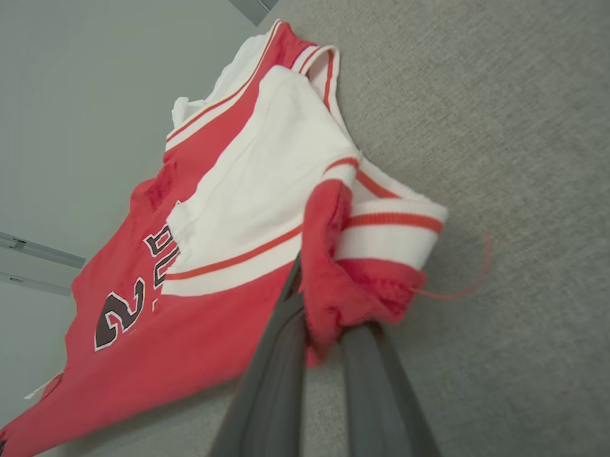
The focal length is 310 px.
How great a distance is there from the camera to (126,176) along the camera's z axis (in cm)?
75.9

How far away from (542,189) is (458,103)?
0.144 ft

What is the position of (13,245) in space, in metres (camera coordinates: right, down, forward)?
(-0.810, 0.046, 0.860)

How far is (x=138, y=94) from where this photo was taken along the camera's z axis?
2.090ft

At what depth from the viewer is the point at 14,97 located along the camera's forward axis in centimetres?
60.0

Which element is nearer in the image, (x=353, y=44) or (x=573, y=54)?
(x=573, y=54)

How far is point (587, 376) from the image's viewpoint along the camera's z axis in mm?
67

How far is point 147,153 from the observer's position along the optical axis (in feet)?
2.37

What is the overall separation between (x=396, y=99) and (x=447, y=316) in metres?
0.09

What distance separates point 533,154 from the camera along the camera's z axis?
0.09 metres

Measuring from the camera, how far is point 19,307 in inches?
31.69

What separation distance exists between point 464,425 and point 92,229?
3.302 ft

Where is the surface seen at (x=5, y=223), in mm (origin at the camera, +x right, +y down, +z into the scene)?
(-782, -13, 812)

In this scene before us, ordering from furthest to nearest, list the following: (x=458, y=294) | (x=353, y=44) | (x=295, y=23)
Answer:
(x=295, y=23)
(x=353, y=44)
(x=458, y=294)

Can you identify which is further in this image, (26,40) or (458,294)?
(26,40)

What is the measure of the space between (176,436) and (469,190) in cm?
18.3

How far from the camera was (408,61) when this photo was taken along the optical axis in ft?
0.44

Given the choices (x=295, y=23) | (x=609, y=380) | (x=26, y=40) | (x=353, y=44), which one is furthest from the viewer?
(x=26, y=40)

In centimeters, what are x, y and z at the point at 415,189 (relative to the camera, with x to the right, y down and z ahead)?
(3.9, -1.4, 11.0)

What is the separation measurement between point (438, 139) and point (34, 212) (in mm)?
1009

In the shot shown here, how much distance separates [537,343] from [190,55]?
0.69m

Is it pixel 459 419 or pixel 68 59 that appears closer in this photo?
pixel 459 419

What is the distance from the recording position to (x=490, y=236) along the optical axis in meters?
0.09
